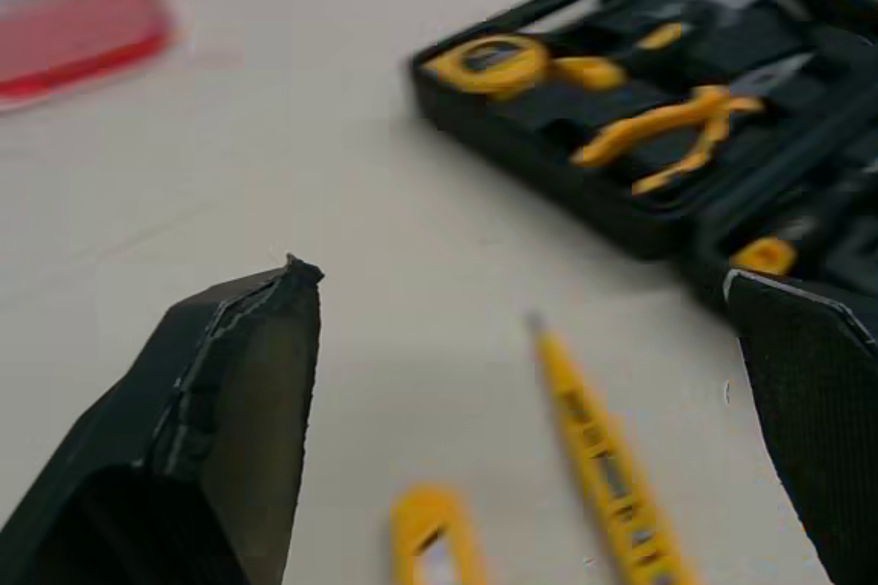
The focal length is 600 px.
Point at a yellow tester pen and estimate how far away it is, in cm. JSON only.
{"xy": [660, 581], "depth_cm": 18.7}
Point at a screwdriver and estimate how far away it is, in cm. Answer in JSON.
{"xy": [770, 254], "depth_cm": 25.5}
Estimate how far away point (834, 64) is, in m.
0.331
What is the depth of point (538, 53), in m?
0.346
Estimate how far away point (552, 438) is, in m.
0.228
